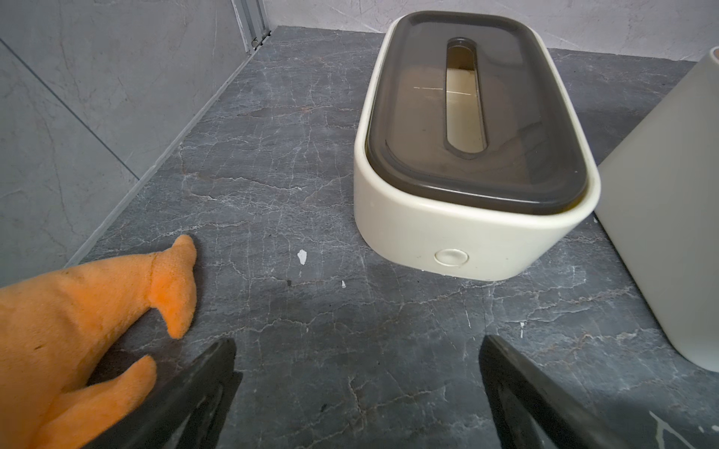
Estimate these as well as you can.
Tell me the distance between the camera and the spot at pixel (x=617, y=108).
Answer:
26 cm.
The spot at pixel (x=123, y=127) is it farther from camera than the spot at pixel (x=314, y=329)? (yes/no)
Answer:
Yes.
How far does the camera sit from the spot at pixel (x=203, y=290)?
Answer:
16 cm.
